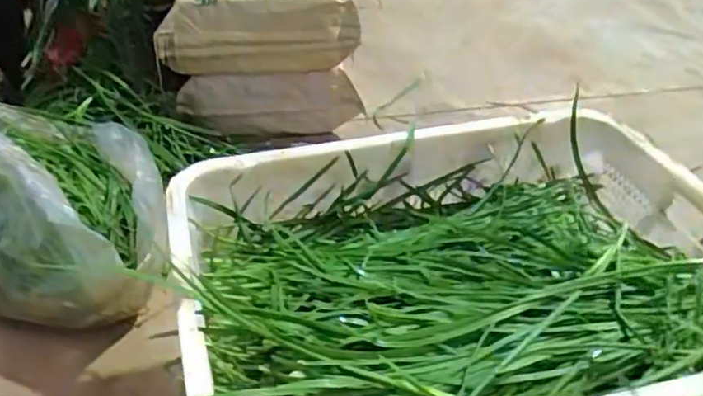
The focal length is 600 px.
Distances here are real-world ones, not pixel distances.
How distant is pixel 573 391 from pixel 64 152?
38.39 inches

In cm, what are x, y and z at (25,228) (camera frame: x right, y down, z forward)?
(-54.4, 5.1, 95.5)

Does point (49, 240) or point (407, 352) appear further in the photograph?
point (49, 240)

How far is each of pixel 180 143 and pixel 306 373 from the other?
998mm

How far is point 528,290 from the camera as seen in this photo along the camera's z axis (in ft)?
2.505

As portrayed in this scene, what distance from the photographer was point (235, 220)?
2.870 ft

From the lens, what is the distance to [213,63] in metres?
1.454

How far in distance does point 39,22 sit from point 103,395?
1.274m

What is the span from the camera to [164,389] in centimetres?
97.2

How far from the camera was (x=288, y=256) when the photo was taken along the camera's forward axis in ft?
2.822

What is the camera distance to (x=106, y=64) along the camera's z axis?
63.73 inches

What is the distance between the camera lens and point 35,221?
37.23 inches

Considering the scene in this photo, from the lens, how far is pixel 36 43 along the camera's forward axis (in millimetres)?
1686

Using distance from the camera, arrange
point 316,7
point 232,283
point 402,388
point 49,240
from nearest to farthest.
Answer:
1. point 402,388
2. point 232,283
3. point 49,240
4. point 316,7

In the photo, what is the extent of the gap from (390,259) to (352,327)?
0.182 metres

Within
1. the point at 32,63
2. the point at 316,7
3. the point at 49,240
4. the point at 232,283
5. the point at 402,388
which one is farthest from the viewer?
the point at 32,63

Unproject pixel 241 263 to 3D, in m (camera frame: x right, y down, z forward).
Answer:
(-0.160, 0.095, 0.865)

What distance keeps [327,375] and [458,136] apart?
452 mm

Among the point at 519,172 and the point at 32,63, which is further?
the point at 32,63

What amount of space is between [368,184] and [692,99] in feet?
3.800

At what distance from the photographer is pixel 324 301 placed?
77.2 centimetres

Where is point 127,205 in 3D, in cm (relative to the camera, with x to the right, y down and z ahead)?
(-42.8, 1.3, 111.2)

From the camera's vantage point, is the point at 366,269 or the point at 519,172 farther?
the point at 519,172
